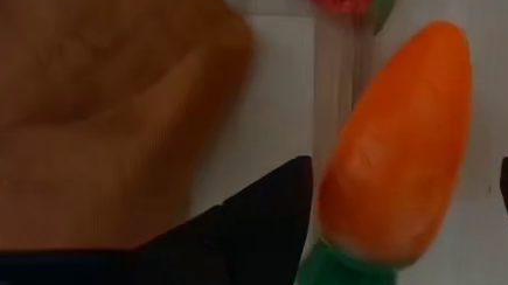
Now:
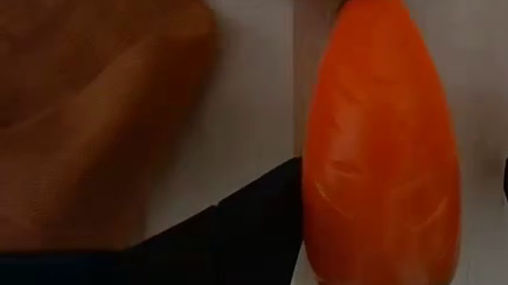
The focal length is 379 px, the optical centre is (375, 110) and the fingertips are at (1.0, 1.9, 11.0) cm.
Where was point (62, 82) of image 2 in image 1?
[130, 85]
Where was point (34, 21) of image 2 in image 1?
[112, 37]
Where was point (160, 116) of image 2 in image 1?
[207, 111]
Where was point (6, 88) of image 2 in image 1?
[89, 89]
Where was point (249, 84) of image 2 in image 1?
[276, 87]
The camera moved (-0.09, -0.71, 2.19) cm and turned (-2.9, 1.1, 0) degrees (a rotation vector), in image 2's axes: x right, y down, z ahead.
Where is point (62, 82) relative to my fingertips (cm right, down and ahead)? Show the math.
In image 1: (130, 85)
Lens distortion: small
Without the rotation = (130, 85) rotated by (2.9, -1.1, 0) degrees = (118, 65)
Parallax in x = 118 - 62 = 56 px
Pixels from centre = 118 - 375 = -257 px
Depth = (focal length · move right - pixels from centre · move ahead) / parallax = (379 · (-0.09) - (-257) · 2.19) / 56 = (-34.11 - (-562.83)) / 56 = 528.72 / 56 = 9.4 cm
Right of the camera = (x - centre x) · depth / focal length = (62 - 375) · 9.4 / 379 = -7.8 cm
Down from the camera = (y - centre y) · depth / focal length = (82 - 110) · 9.4 / 379 = -0.7 cm
From the fingertips = (right, down, depth) - fingertips = (-7.8, -0.7, 9.4) - (1.0, 1.9, 11.0) = (-8.8, -2.6, -1.6) cm
Between the fingers? no
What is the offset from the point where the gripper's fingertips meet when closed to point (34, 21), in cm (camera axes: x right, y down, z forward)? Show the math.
In image 1: (112, 37)
Lens distortion: small
Without the rotation = (112, 37) rotated by (2.9, -1.1, 0) degrees = (98, 16)
Parallax in x = 98 - 34 = 64 px
Pixels from centre = 98 - 375 = -277 px
Depth = (focal length · move right - pixels from centre · move ahead) / parallax = (379 · (-0.09) - (-277) · 2.19) / 64 = (-34.11 - (-606.63)) / 64 = 572.52 / 64 = 8.9 cm
Right of the camera = (x - centre x) · depth / focal length = (34 - 375) · 8.9 / 379 = -8.0 cm
Down from the camera = (y - centre y) · depth / focal length = (21 - 110) · 8.9 / 379 = -2.1 cm
From the fingertips = (right, down, depth) - fingertips = (-8.0, -2.1, 8.9) - (1.0, 1.9, 11.0) = (-9.0, -4.0, -2.1) cm
Between the fingers? no
